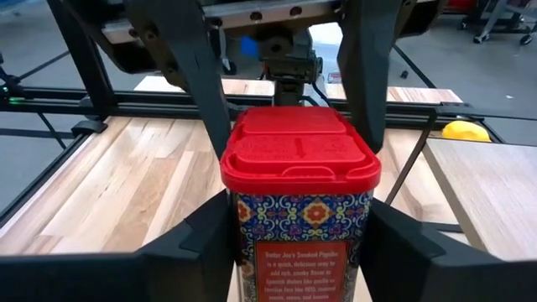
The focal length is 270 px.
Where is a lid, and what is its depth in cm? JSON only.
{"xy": [297, 152], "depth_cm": 7.9}
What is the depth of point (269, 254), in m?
0.082
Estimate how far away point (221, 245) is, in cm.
7.4
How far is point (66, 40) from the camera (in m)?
0.446
